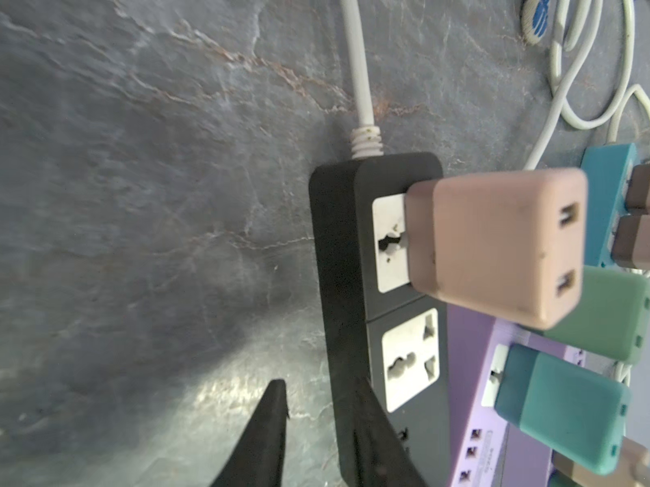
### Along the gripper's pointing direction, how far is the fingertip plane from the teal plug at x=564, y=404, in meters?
Only counting the approach direction, the teal plug at x=564, y=404 is forward of the fingertip plane by 0.026 m.

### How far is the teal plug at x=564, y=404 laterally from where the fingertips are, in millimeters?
The arm's lateral step to align the jaws with the teal plug at x=564, y=404 is 128 mm right.

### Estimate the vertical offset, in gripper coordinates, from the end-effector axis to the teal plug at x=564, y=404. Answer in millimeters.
The TCP, moving up or down in the end effector's frame to center on the teal plug at x=564, y=404, needs to go 45 mm down.

